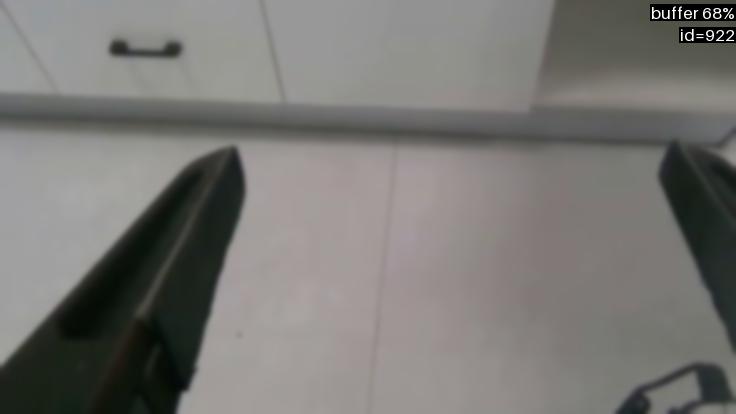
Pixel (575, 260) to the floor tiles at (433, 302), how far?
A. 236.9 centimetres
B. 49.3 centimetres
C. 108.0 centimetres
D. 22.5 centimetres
D
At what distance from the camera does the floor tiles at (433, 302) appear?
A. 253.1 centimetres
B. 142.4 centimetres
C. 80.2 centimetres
C
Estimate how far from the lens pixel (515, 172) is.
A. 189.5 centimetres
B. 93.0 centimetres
B
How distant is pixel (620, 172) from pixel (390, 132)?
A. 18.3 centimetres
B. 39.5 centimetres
B
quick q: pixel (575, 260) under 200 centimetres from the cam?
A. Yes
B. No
A
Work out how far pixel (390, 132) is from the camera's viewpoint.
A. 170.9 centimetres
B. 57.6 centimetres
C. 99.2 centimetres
C
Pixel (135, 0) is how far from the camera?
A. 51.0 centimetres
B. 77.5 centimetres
B
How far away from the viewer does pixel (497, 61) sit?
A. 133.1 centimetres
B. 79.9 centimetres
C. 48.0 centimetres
B
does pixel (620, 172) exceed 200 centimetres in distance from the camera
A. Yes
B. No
B
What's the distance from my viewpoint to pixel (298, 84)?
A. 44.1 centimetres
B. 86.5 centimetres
B
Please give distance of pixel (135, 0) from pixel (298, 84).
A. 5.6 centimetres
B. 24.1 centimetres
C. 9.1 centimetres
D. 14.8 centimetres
B
